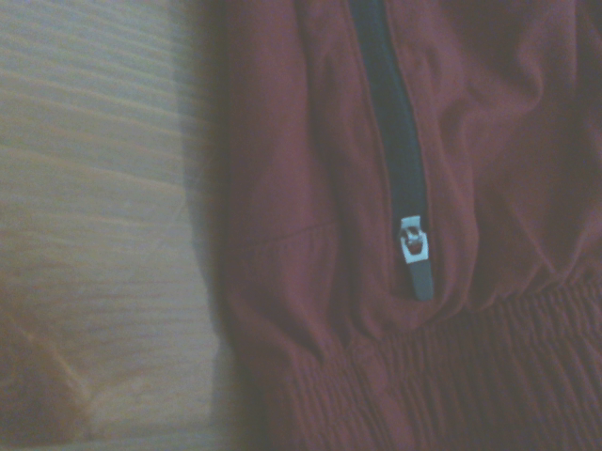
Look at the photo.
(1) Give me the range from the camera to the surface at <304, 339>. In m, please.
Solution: 0.143 meters
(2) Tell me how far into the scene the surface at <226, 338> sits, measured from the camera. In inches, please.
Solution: 5.5 inches
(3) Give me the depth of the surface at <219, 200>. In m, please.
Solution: 0.139 meters
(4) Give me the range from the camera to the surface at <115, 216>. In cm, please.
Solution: 12.5 centimeters
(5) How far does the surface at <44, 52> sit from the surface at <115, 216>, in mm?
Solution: 37 millimeters
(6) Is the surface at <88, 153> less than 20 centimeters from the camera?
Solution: yes
